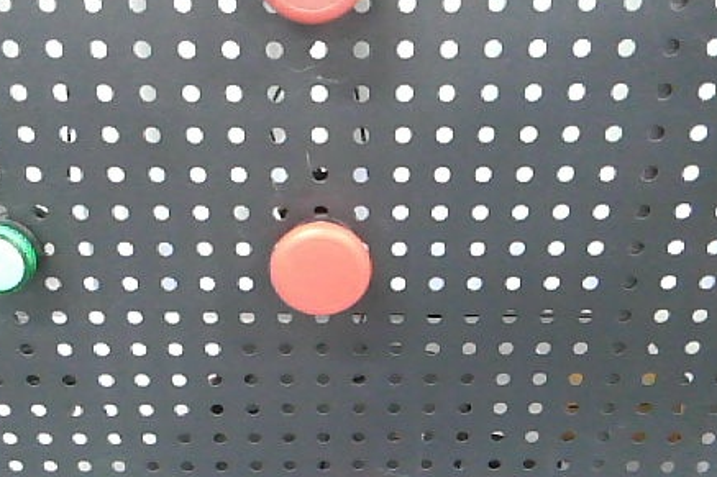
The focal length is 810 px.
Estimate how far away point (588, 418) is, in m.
0.365
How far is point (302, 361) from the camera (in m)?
0.350
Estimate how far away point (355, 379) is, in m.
0.353
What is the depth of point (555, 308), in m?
0.338
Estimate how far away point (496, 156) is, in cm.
30.7
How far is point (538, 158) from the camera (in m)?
0.307
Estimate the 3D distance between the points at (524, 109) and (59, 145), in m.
0.176
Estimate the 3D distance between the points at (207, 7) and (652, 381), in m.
0.243
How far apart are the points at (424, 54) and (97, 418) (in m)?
0.212
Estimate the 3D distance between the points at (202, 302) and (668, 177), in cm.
19.3
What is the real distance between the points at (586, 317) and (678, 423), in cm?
7.4
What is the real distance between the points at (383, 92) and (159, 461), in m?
0.196
